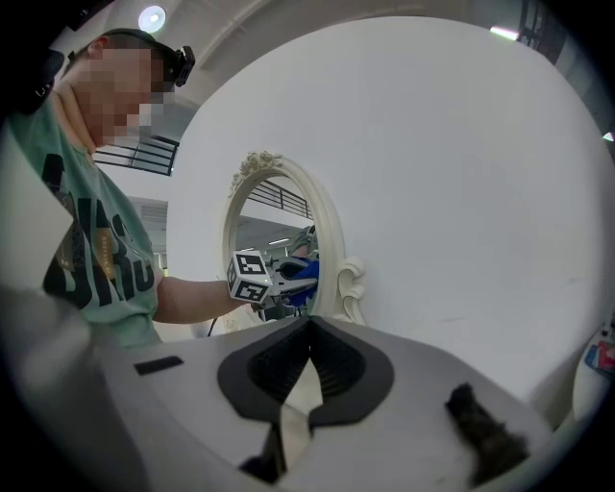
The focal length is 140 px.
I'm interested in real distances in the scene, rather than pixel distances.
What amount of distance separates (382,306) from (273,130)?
66.9 centimetres

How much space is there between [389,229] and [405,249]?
0.174 ft

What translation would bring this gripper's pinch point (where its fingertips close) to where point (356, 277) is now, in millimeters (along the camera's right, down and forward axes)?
(110, 17, 198)

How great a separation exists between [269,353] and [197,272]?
1047 millimetres

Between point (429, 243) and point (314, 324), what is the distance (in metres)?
0.283

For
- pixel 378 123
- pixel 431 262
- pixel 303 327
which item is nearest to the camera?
pixel 303 327

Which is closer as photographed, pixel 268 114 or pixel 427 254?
pixel 427 254

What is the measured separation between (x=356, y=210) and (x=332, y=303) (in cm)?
22.0

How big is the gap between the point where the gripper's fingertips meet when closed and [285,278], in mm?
222

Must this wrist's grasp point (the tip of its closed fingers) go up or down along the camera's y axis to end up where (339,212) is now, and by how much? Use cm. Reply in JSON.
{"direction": "up", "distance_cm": 13.2}

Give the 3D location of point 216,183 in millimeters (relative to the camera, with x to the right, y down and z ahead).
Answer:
(-506, -339, 674)

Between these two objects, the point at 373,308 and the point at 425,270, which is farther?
the point at 373,308

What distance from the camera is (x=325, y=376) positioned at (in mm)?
80

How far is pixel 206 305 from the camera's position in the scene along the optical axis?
268 millimetres

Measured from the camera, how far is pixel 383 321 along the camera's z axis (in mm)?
289

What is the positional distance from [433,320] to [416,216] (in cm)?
22.6

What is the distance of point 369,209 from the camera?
30.5 cm

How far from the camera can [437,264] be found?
0.770 ft

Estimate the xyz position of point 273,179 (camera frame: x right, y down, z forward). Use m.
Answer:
(-0.129, -0.235, 0.480)

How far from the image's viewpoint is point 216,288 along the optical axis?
0.930 feet

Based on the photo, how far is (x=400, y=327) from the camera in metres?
0.270

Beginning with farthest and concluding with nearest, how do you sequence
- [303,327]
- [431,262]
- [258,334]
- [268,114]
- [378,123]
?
[268,114], [378,123], [431,262], [303,327], [258,334]

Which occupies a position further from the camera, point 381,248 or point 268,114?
point 268,114

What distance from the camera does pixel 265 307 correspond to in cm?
31.2

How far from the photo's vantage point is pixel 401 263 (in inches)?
10.78

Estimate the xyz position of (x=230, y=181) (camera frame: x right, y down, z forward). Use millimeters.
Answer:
(-369, -298, 591)

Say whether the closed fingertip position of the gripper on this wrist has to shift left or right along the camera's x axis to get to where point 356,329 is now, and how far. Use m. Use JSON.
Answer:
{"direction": "right", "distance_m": 0.037}
